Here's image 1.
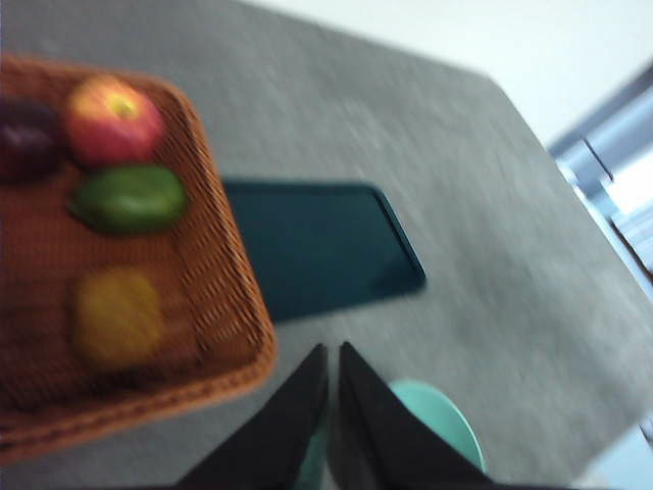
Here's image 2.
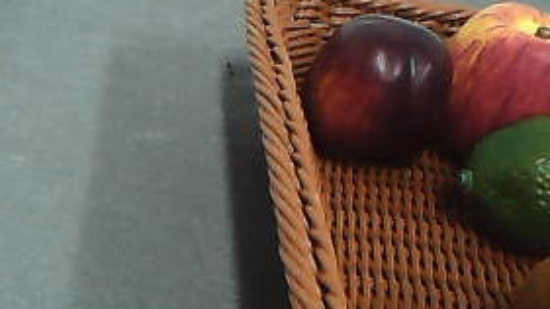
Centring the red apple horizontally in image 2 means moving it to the left.
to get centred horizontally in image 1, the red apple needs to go right.
